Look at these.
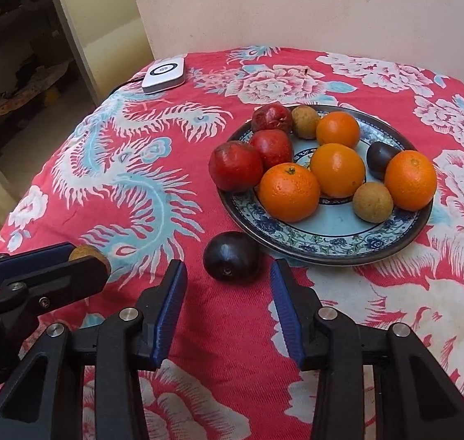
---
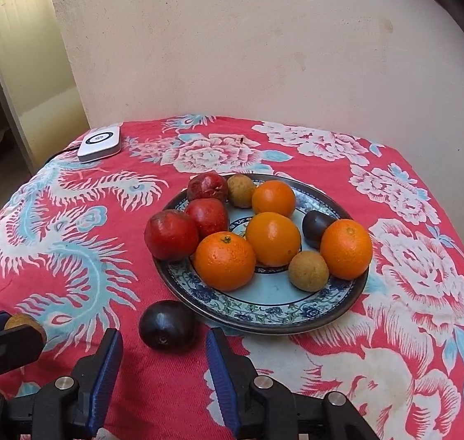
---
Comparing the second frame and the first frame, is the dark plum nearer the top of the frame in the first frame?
yes
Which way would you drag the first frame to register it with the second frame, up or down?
down
